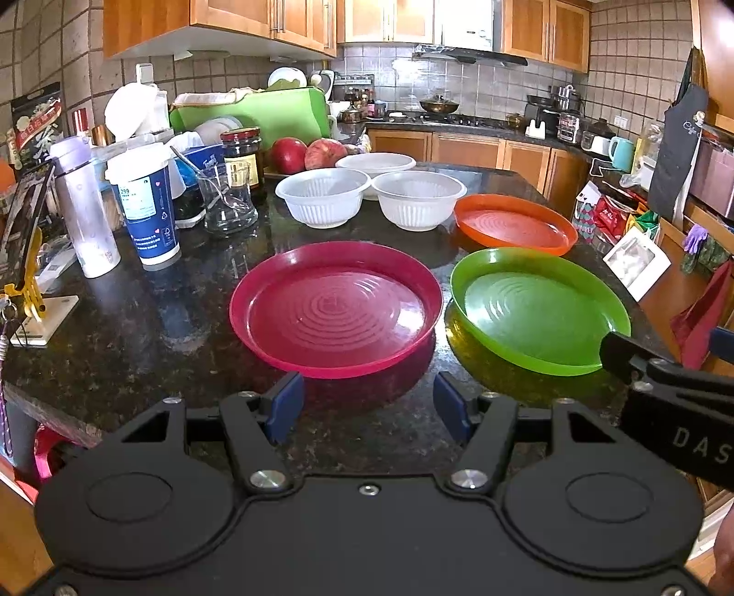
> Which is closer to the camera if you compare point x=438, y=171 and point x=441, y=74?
point x=438, y=171
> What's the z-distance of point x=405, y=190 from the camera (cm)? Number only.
46.2
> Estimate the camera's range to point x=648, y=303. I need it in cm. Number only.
127.9
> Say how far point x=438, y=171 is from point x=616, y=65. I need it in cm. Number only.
242.4
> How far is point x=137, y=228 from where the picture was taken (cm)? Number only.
33.3
